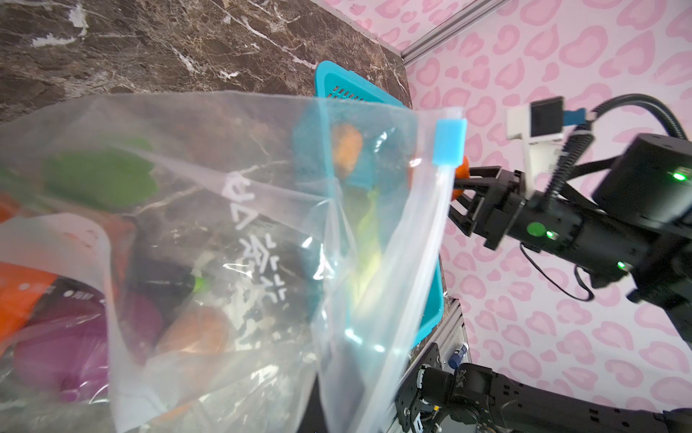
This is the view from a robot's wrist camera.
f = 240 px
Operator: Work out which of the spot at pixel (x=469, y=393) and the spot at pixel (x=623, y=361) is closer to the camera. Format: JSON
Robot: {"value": "spot at pixel (x=469, y=393)"}
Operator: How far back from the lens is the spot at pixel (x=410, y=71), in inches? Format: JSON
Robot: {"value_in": 30.1}
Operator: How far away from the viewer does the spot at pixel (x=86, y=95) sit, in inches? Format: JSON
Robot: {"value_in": 8.4}
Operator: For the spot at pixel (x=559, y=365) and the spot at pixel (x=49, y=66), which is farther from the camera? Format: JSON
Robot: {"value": "spot at pixel (x=559, y=365)"}
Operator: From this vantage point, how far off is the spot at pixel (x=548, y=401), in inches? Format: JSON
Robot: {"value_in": 14.8}
